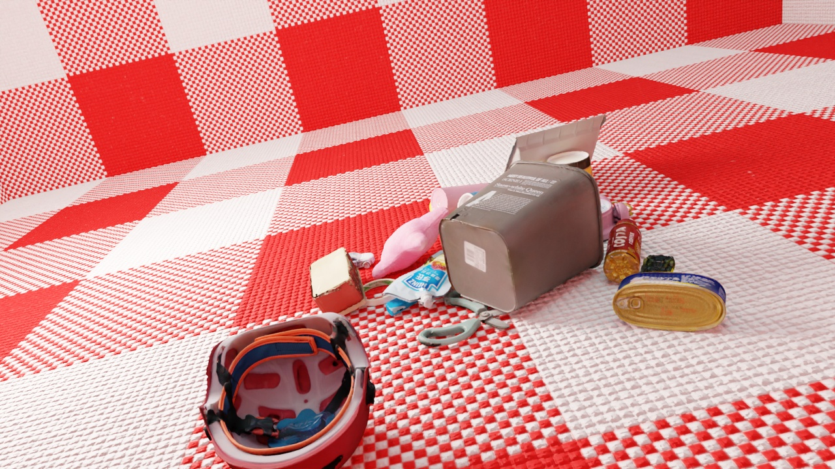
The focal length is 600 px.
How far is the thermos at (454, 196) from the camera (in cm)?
140.7
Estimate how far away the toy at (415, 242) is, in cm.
123.5
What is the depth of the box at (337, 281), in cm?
114.5
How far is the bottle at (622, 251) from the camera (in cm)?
105.6
